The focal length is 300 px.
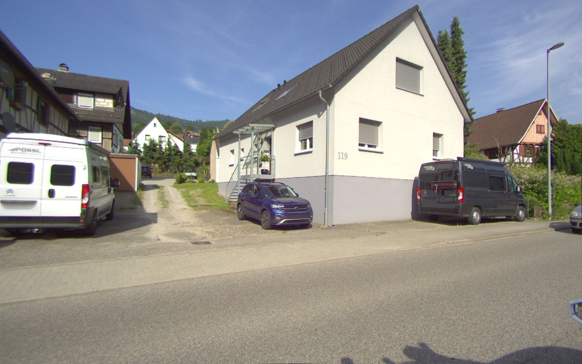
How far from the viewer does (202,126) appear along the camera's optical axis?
67990 mm

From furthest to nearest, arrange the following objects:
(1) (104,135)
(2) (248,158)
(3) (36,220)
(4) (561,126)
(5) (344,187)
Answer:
(4) (561,126) > (1) (104,135) > (2) (248,158) > (5) (344,187) > (3) (36,220)

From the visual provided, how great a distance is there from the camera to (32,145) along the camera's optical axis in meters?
7.40

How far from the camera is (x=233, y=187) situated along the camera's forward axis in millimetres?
16790

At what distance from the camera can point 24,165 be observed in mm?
7810

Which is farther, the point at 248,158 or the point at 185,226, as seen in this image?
the point at 248,158

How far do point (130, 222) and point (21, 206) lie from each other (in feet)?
12.8

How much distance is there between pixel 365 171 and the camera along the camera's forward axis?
39.7ft

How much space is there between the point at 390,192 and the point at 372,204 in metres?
1.15

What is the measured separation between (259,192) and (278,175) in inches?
145

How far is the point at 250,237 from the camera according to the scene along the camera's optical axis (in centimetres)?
826

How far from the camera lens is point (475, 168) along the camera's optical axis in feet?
39.2

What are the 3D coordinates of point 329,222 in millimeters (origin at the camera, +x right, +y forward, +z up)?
(1343, 11169, -1389)

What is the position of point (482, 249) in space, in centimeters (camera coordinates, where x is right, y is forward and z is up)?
(458, 722, -152)

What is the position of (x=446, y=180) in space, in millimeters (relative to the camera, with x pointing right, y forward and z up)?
(5858, 11376, 115)

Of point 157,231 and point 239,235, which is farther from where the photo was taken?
point 157,231

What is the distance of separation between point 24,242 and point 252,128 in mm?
10705

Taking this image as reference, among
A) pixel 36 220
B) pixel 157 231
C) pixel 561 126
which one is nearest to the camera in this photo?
pixel 36 220

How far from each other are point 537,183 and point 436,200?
24.1 feet

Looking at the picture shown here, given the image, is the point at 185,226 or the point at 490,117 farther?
the point at 490,117

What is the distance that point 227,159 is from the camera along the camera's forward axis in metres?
20.7

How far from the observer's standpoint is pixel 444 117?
15.1 metres

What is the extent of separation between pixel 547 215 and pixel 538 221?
3.17 meters
